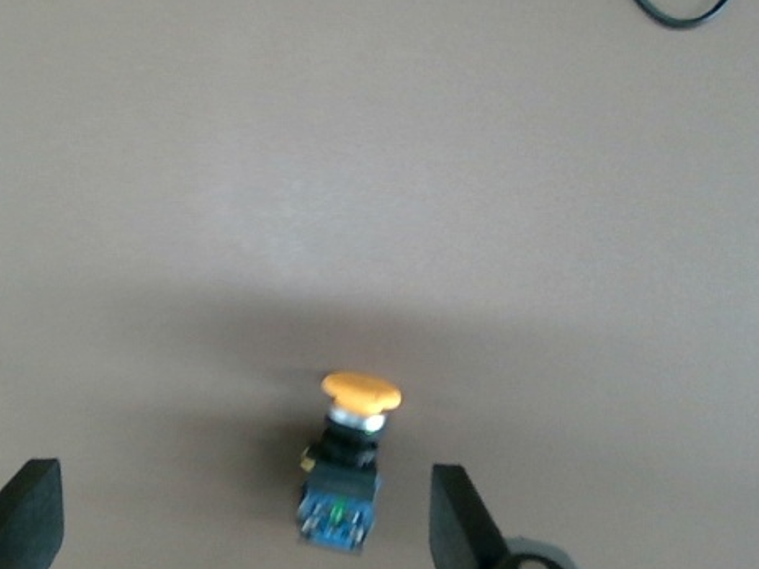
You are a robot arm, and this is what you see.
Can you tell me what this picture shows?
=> A push-button switch with a yellow-orange mushroom-shaped cap and a blue base lies on a plain greyish surface between two dark gripper fingers, with part of a dark cable-like loop at the top right.
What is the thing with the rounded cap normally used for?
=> It is a push-button switch, normally pressed by hand to start or stop a machine or circuit.
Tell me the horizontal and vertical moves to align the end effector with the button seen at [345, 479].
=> Right 0.037 m / down 0.064 m.
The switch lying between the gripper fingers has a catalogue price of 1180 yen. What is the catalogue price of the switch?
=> Its catalogue price is 1180 yen.
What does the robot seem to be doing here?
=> It seems to be positioning its open gripper around a small part, probably to pick it up.
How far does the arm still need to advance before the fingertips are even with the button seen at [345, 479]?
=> About 0.126 m.
